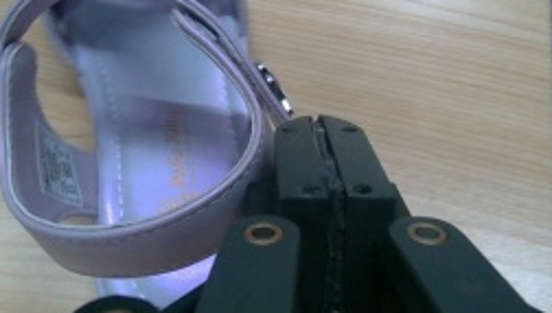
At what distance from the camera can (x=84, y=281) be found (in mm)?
142

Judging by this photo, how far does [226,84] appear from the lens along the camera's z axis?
155mm

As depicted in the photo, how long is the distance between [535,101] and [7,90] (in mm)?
161

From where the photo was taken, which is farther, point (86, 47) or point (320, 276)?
point (86, 47)

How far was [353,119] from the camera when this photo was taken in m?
0.16

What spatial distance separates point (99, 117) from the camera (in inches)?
6.17

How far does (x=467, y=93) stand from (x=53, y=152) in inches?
5.27

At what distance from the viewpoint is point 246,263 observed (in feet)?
0.21

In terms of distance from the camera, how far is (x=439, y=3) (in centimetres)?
18.4

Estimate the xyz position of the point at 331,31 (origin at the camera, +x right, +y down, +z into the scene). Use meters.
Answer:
(0.021, -0.048, 0.180)

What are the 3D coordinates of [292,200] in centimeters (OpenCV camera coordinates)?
(0.3, 0.7, 7.7)

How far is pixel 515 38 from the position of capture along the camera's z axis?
0.17m

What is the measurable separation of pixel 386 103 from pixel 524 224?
5.6 cm

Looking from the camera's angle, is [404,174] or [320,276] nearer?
[320,276]

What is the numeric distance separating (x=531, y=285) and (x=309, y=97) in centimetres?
8.8

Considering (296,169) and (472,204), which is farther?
(472,204)

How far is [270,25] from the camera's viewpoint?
0.18 metres

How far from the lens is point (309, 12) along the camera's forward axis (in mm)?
186

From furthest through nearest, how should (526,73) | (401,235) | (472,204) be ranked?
(526,73), (472,204), (401,235)

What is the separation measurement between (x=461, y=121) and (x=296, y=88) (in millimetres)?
57

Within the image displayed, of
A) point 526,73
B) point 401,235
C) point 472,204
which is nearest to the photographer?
point 401,235

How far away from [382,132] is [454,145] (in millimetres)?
23

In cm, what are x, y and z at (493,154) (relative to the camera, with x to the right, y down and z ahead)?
(7.0, -0.1, 15.2)
